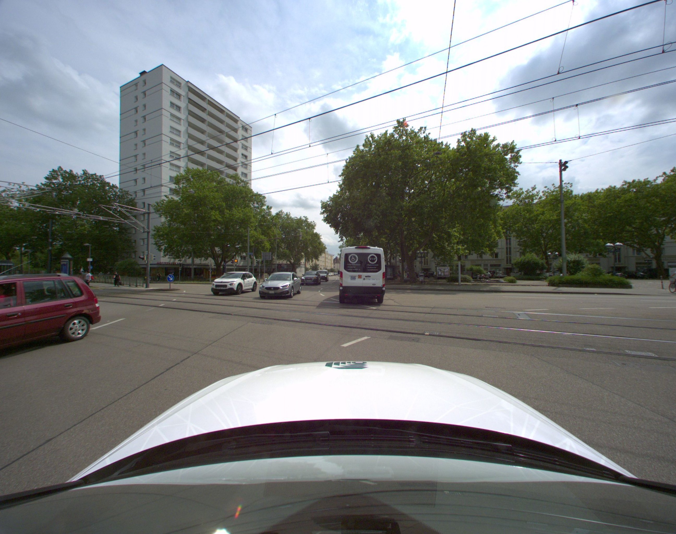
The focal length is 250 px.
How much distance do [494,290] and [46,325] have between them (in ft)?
77.4

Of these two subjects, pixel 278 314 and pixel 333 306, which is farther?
pixel 333 306

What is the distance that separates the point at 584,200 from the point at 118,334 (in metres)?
61.8

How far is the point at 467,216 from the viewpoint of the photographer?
24327mm

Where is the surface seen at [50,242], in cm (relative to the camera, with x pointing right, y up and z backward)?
(-5383, 428, -4662)

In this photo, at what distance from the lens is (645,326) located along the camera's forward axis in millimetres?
6449

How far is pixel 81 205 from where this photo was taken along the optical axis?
46.6 meters

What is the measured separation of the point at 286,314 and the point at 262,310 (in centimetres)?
134

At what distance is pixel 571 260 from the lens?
1084 inches

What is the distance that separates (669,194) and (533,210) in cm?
1646

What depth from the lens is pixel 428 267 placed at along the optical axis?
77288 mm

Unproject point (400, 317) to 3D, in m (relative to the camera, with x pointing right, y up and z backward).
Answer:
(1.80, -1.59, -7.86)

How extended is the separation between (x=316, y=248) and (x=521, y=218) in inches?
1797

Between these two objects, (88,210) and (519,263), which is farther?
(88,210)

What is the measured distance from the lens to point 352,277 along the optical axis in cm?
1036

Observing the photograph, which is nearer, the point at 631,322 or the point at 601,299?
the point at 631,322

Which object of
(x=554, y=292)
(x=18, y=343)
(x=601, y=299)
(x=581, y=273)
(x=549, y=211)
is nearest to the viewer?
(x=18, y=343)

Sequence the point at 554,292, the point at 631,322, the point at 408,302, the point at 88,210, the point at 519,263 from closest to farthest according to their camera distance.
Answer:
the point at 631,322 < the point at 408,302 < the point at 554,292 < the point at 519,263 < the point at 88,210

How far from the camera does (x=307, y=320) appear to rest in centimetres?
756

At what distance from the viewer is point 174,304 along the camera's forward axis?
11361 millimetres

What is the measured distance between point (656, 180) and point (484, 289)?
144 feet

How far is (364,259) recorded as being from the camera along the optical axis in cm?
1029

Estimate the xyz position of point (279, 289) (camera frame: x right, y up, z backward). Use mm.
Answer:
(-3393, -1277, -13519)
